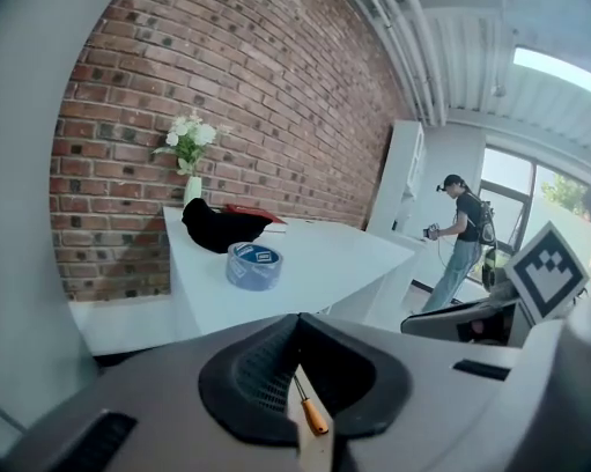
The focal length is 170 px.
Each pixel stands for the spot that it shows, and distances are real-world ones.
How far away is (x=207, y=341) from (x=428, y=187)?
9.894 feet

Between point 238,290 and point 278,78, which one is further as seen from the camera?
point 278,78

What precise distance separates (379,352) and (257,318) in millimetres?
170

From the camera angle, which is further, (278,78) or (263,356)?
(278,78)

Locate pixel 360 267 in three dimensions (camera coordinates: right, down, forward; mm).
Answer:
(187, 93, 484)

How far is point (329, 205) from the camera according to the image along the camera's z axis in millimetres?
1223

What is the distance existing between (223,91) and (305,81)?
456 millimetres

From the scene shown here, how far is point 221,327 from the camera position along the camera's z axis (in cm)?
16.9

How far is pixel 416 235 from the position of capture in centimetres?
233.5

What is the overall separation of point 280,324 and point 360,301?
925 mm

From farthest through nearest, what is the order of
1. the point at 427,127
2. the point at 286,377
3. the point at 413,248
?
the point at 427,127
the point at 413,248
the point at 286,377

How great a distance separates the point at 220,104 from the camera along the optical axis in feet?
1.74

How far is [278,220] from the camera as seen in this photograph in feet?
2.11

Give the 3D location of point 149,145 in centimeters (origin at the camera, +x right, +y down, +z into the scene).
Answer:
(-47.7, -29.4, 43.4)

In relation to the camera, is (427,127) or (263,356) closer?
(263,356)

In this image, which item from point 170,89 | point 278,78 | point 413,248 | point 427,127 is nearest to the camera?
point 170,89

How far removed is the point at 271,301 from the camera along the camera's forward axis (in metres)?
0.24

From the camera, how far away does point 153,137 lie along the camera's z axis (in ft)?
1.41

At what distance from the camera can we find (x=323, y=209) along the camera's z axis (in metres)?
1.19

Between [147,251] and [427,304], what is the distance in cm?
216.4

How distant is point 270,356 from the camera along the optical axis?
7.8 centimetres

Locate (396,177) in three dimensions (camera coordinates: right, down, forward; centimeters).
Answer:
(96.5, -55.9, 148.9)

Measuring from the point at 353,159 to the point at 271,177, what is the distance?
76.6cm
